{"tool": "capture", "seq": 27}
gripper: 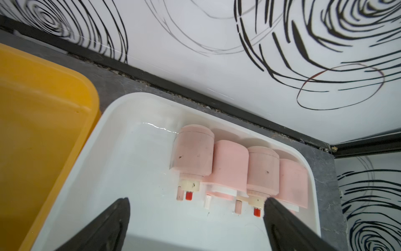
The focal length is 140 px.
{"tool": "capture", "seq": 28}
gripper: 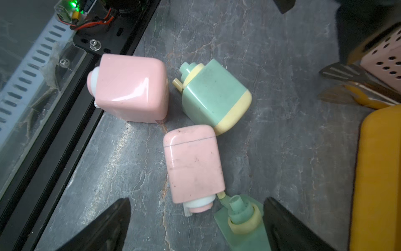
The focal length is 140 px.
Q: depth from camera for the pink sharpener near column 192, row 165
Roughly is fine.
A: 5 inches
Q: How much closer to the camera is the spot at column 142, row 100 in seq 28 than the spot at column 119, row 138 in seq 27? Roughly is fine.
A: 3 inches
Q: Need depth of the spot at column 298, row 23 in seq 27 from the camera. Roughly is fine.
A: 8 inches
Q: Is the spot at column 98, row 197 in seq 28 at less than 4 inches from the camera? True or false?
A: false
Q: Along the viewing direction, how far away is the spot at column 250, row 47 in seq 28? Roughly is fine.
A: 10 inches
